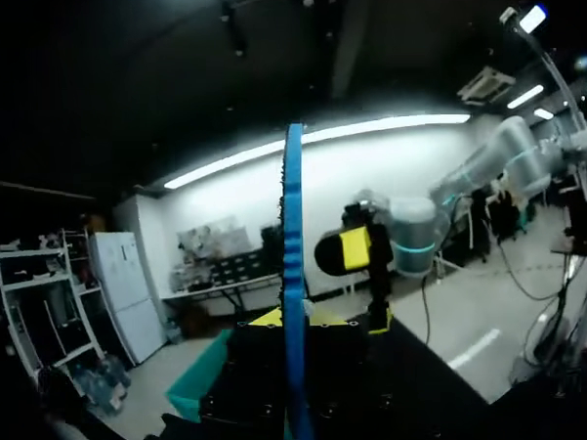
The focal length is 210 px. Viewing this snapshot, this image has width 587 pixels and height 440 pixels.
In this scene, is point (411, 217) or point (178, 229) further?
point (178, 229)

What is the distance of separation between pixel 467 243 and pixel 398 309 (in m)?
1.820

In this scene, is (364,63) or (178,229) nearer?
(364,63)

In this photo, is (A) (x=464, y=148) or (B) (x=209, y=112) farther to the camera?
(A) (x=464, y=148)

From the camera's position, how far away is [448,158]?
303.9cm

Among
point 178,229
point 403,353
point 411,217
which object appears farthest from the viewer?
point 178,229

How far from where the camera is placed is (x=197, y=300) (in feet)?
10.400

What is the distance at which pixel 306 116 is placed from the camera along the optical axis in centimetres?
290.4

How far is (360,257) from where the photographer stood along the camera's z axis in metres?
0.167

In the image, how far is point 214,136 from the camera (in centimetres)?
295.3

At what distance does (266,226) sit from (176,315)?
2.187 meters

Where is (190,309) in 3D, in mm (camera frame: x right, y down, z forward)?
(-1799, 1536, 3031)

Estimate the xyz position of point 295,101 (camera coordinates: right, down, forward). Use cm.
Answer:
(1.6, -190.0, 291.2)

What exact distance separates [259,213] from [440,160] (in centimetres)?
342.4

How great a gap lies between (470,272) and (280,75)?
368.9 centimetres

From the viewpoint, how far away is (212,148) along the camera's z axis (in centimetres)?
295.6

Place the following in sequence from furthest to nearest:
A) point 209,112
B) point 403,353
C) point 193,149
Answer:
1. point 193,149
2. point 209,112
3. point 403,353

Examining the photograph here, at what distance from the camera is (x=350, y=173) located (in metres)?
3.116

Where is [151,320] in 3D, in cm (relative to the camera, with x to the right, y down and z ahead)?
(-219.9, 151.1, 234.4)

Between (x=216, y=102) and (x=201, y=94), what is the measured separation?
0.996 ft

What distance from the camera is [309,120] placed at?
114.26 inches

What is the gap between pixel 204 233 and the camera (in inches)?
126.81

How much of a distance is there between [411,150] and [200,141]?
360.4 centimetres
